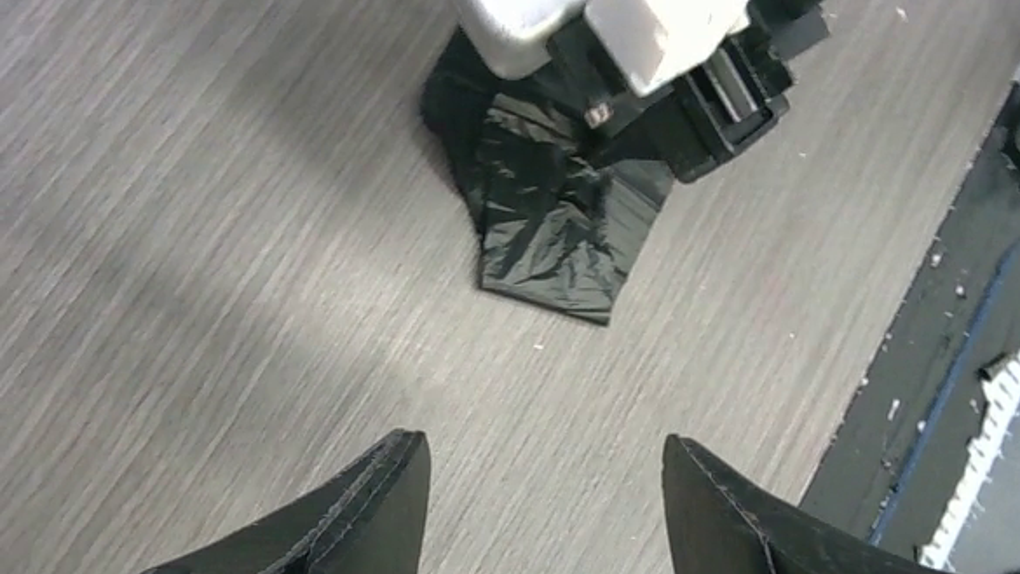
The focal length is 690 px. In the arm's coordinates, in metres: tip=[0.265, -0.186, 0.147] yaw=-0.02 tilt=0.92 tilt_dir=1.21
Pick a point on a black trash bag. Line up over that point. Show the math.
Black trash bag: pixel (564, 220)
Where the gripper would land: (411, 398)
Error right in the picture ≈ 0.065 m
Error up in the picture ≈ 0.074 m
Picture right, in the arm's axes = (cos(yaw), sin(yaw)) = (cos(-0.02), sin(-0.02)) = (1.000, -0.020)
Picture up, in the arm's axes = (-sin(yaw), cos(yaw)) = (0.020, 1.000)
Move = error right · picture right + error up · picture up = 0.065 · (1.000, -0.020) + 0.074 · (0.020, 1.000) = (0.066, 0.073) m
New position = tip + move = (0.265, -0.186) + (0.066, 0.073) = (0.331, -0.113) m
Distance to move = √(0.066² + 0.073²) = 0.098 m
Lined up before moving (within 0.02 m)? 0.098 ≥ 0.02, so no
